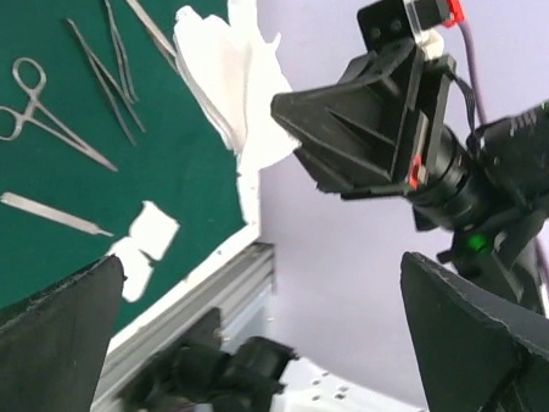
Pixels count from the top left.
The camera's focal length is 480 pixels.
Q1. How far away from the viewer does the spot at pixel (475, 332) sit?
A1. 0.093 m

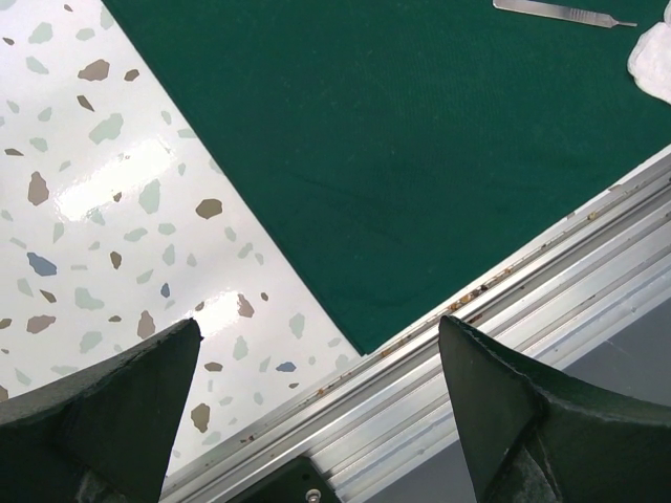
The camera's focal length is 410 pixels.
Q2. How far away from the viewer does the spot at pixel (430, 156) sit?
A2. 0.320 m

